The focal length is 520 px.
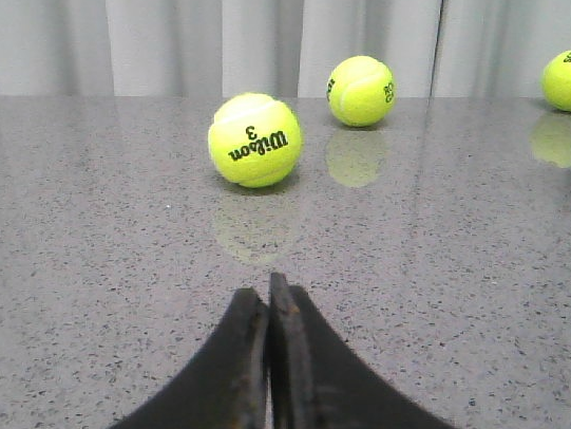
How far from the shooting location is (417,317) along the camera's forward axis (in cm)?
25.3

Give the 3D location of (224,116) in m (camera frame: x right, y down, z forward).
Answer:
(-0.044, -0.070, 0.368)

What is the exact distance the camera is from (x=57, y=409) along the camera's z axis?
0.657ft

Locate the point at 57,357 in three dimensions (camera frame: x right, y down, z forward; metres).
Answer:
(-0.100, 0.063, 0.226)

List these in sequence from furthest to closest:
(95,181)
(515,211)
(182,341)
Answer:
1. (95,181)
2. (515,211)
3. (182,341)

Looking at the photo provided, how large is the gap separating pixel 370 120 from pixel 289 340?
0.456 metres

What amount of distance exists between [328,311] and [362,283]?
0.031 m

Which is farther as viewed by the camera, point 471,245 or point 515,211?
point 515,211

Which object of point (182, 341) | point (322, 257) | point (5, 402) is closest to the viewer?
point (5, 402)

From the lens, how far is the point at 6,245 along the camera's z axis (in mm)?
317

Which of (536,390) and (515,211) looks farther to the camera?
(515,211)

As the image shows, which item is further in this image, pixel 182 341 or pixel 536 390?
pixel 182 341

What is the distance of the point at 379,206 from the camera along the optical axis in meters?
0.365

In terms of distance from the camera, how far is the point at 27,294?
27.0cm

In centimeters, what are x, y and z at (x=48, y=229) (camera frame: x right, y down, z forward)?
(-15.6, 1.0, 33.6)

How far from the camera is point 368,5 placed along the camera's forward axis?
2.021 ft

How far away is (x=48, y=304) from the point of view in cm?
26.1

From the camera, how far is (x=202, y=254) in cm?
30.6

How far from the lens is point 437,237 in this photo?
12.81 inches

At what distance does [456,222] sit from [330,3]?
35.8 cm

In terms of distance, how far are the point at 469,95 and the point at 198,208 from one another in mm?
435

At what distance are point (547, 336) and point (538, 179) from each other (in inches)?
7.98

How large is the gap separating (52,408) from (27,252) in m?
0.138
